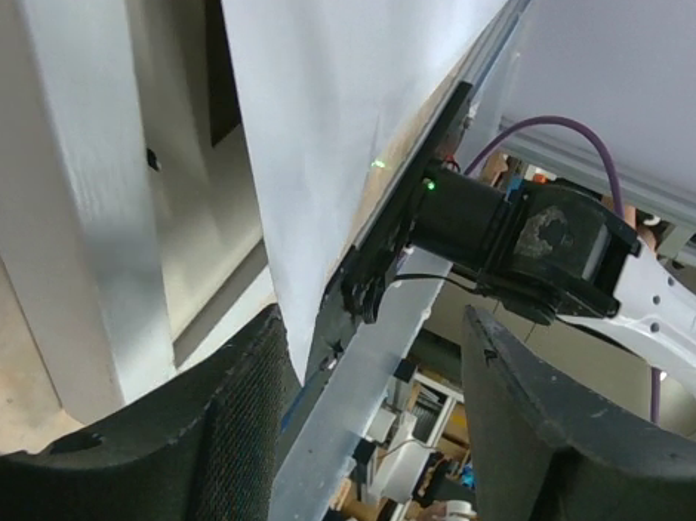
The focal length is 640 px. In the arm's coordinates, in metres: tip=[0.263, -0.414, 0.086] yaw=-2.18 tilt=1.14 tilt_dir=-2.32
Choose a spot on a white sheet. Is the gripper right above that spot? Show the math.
White sheet: at (339, 82)
Spot straight below the gripper: (185, 240)
Error right in the image ≈ 0.078 m
Error up in the image ≈ -0.012 m, ignoring height (the point only appears above the landing spot because of the viewpoint)
Image right, in the arm's axes = (cos(yaw), sin(yaw)) = (cos(-2.18), sin(-2.18)) = (-0.572, -0.820)
Image up, in the arm's axes = (-sin(yaw), cos(yaw)) = (0.820, -0.572)
Move = error right × image right + error up × image up = 0.078 × (-0.572, -0.820) + (-0.012) × (0.820, -0.572) = (-0.054, -0.057) m
Target = tip + move = (0.263, -0.414) + (-0.054, -0.057) = (0.209, -0.471) m
Distance to move = √((-0.054)² + (-0.057)²) = 0.079 m
Lined up (within 0.02 m)? 0.079 ≥ 0.02, so no
